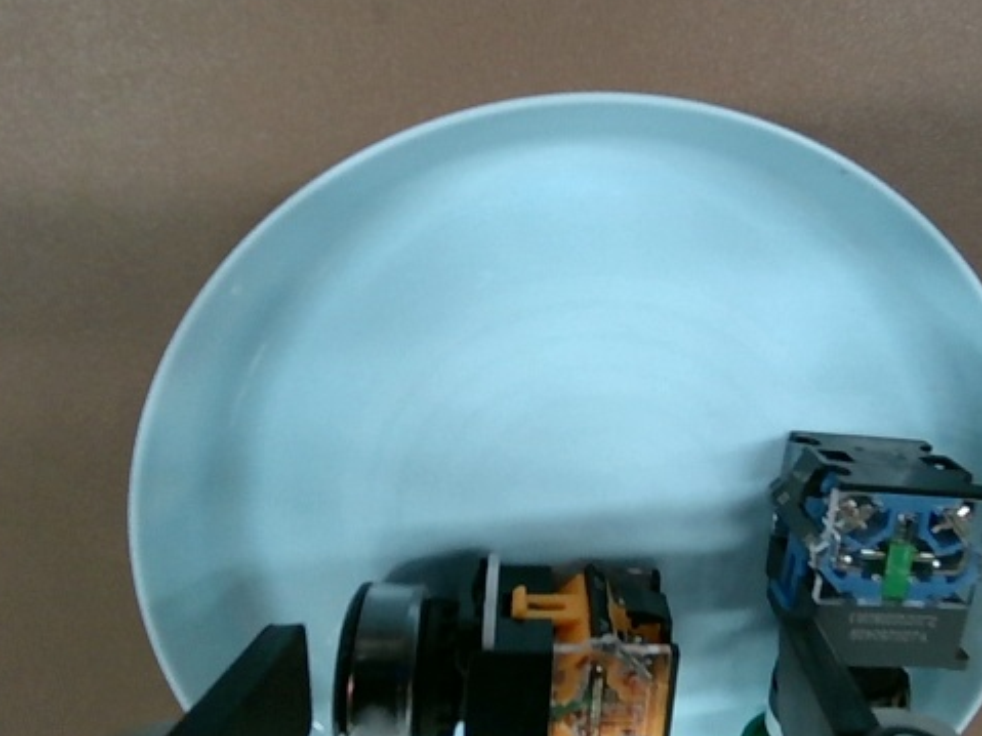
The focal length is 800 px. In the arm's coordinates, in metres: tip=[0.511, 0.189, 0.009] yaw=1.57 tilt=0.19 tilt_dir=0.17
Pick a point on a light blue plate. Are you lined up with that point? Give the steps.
Light blue plate: at (540, 333)
Going straight down, the gripper lands at: (548, 637)
Error right in the picture ≈ 0.000 m
Error up in the picture ≈ 0.059 m
Picture right, in the arm's axes = (cos(yaw), sin(yaw)) = (cos(1.57), sin(1.57)) = (0.001, 1.000)
Picture up, in the arm's axes = (-sin(yaw), cos(yaw)) = (-1.000, 0.001)
Move = error right × picture right + error up × picture up = 0.000 × (0.001, 1.000) + 0.059 × (-1.000, 0.001) = (-0.059, 0.000) m
Target = tip + move = (0.511, 0.189) + (-0.059, 0.000) = (0.452, 0.189) m
Distance to move = √((-0.059)² + 0.000²) = 0.059 m
Lined up (within 0.02 m)? 0.059 ≥ 0.02, so no
